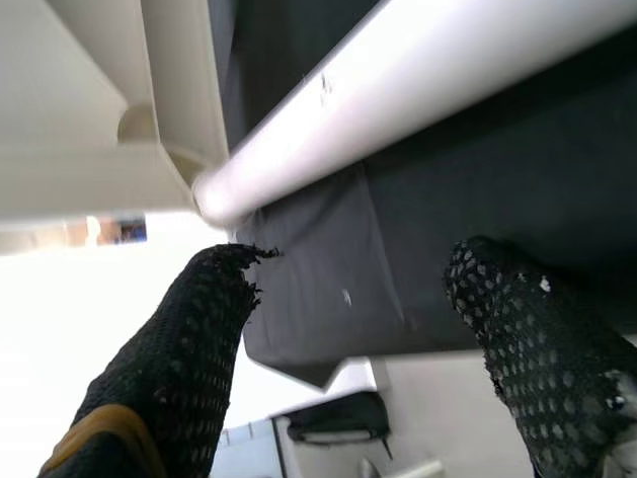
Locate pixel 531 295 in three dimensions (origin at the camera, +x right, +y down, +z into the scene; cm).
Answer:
(3.8, 1.0, 7.3)

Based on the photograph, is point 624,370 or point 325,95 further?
point 325,95

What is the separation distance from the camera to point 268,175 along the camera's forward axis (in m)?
0.198

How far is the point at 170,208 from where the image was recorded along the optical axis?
0.317 meters

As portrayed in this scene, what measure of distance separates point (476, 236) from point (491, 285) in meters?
0.035

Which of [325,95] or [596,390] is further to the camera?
[325,95]

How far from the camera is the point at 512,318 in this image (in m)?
0.073

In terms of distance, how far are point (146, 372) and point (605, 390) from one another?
6.6 cm

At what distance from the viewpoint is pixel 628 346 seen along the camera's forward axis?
0.063 metres

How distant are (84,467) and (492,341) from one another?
0.236 ft

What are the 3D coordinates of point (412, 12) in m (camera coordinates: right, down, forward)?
(0.022, -0.053, 0.095)

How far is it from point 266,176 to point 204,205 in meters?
0.130

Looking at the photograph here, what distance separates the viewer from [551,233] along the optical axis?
9.5cm

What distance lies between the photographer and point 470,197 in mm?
121

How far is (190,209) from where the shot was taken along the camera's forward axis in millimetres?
323

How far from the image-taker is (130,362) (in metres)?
0.061

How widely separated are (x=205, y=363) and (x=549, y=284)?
0.062 meters

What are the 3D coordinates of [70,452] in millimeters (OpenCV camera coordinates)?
(-38, 32, 63)

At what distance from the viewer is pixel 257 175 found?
0.687 feet
